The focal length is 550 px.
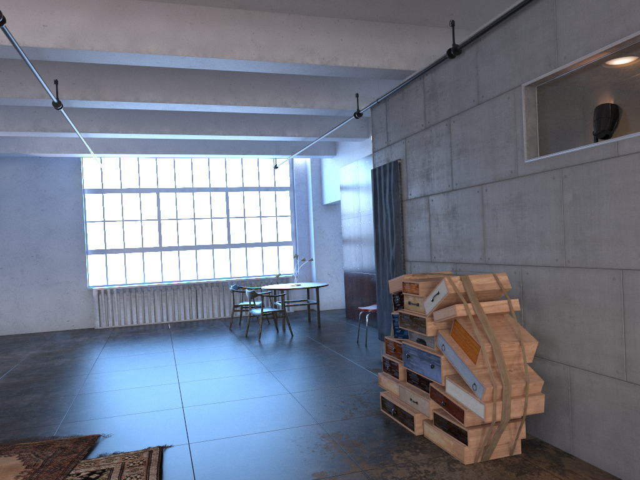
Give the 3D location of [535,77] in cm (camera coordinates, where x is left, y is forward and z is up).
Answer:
(-142, 410, 130)

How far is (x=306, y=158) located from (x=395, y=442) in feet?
32.3

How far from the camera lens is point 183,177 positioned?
1260cm

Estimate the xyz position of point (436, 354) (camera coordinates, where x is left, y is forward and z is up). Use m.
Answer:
(-0.71, 4.21, -0.78)

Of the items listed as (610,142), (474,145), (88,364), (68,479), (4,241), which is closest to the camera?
(610,142)

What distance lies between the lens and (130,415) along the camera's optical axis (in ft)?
17.5

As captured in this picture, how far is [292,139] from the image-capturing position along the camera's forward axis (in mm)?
9857

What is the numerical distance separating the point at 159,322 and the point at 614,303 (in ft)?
34.2

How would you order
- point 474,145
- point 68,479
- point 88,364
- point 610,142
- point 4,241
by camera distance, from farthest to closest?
point 4,241 → point 88,364 → point 474,145 → point 68,479 → point 610,142

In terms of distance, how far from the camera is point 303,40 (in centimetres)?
578

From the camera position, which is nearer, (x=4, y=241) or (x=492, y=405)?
(x=492, y=405)

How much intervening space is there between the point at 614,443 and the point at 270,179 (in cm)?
1072

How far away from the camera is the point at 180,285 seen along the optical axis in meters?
12.2

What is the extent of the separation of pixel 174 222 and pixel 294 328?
413 centimetres

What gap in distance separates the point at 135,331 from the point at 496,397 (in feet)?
29.7

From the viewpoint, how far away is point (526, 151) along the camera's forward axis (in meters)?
4.24

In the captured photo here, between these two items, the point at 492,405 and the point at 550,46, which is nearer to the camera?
the point at 492,405

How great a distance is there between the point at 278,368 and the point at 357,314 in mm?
4080

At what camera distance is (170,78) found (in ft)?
23.3

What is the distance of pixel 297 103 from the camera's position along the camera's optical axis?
7.63 metres

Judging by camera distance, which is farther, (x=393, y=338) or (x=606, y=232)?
(x=393, y=338)

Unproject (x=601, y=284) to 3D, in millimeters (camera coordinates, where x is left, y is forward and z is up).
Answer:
(-1670, 3581, -211)

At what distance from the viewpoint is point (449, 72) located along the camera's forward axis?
527 cm
